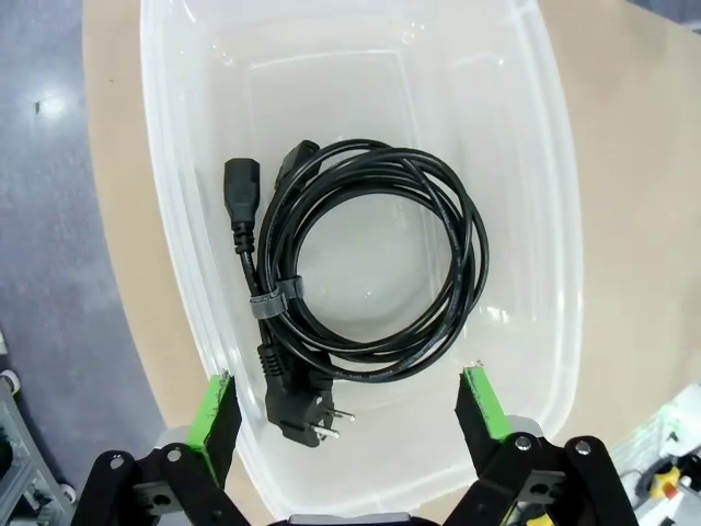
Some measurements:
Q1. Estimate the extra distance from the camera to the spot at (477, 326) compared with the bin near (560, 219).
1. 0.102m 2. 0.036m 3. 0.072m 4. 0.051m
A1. 1.

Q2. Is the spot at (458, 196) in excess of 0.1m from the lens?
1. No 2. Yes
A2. 2.

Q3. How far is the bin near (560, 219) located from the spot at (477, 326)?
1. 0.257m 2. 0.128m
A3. 2.

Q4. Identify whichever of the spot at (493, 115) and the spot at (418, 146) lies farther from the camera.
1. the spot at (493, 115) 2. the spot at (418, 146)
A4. 2.

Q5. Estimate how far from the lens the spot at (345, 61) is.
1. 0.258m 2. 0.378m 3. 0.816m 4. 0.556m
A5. 1.

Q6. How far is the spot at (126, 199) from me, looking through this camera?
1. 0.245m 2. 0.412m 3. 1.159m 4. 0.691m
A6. 1.

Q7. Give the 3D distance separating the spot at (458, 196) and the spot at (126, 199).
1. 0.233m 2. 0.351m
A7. 1.

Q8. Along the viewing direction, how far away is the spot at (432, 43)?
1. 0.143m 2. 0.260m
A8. 2.

